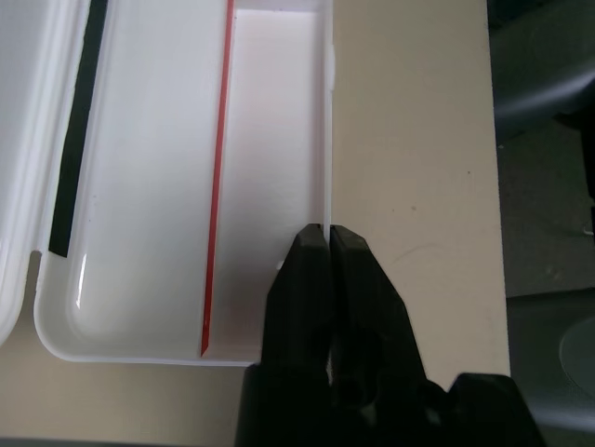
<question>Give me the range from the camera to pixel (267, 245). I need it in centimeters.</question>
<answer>12.6 cm</answer>
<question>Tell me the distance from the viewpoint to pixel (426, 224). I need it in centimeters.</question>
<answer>12.7 cm</answer>
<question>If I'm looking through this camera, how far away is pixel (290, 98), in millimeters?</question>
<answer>138 mm</answer>
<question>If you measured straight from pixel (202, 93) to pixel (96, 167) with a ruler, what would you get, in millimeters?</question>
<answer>46 mm</answer>
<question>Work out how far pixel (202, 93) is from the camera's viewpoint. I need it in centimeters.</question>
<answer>13.7 cm</answer>
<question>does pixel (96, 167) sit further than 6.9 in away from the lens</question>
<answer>no</answer>
